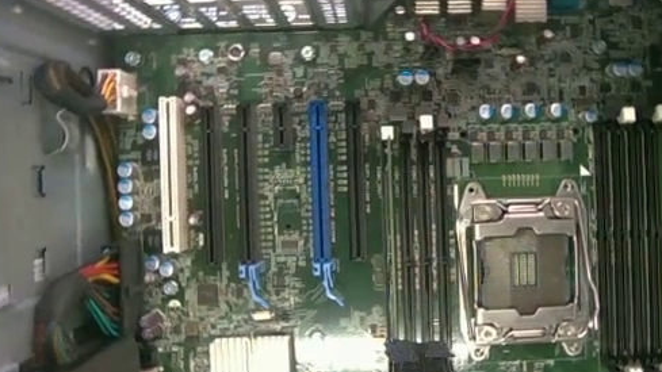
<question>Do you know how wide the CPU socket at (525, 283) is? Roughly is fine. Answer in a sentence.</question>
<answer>The true width of the CPU socket at (525, 283) is 8 cm.</answer>
